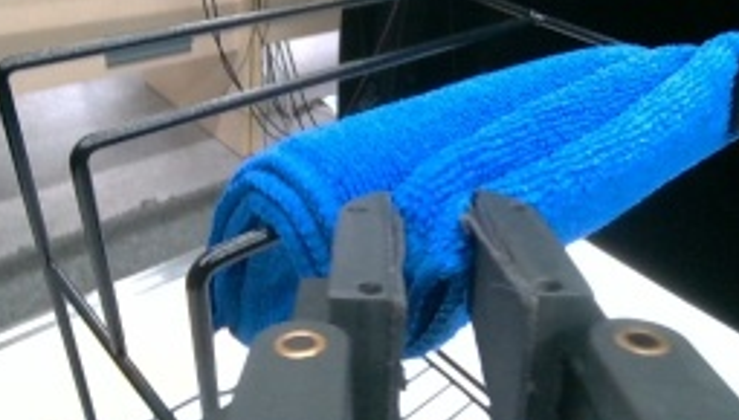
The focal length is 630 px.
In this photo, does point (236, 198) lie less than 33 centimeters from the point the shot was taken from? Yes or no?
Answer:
Yes
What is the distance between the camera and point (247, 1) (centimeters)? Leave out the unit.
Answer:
151.1
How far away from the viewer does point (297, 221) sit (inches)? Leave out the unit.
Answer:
4.3
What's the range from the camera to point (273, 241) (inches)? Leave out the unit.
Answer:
5.1
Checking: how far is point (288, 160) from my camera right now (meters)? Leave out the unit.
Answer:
0.129
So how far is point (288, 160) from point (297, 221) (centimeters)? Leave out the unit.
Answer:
2.3
